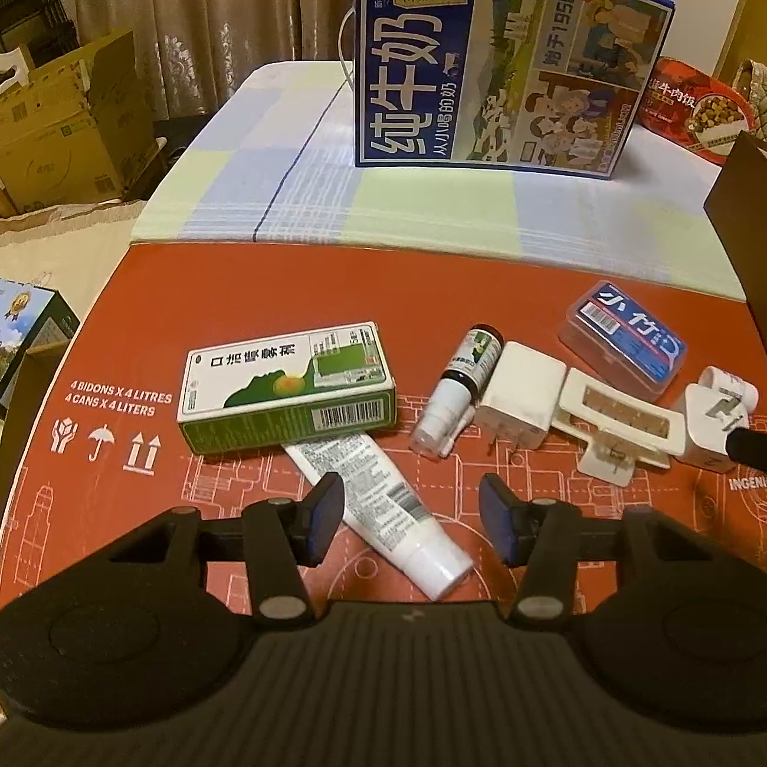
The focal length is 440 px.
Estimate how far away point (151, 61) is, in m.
1.083
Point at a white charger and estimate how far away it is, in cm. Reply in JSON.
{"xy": [520, 396], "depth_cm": 24.0}
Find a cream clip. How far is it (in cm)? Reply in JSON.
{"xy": [620, 425], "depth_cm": 23.1}
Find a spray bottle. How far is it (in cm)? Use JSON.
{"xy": [461, 384], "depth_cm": 24.6}
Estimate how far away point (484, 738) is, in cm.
3.7
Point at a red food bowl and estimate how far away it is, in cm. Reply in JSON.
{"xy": [697, 112], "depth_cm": 46.4}
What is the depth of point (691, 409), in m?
0.240
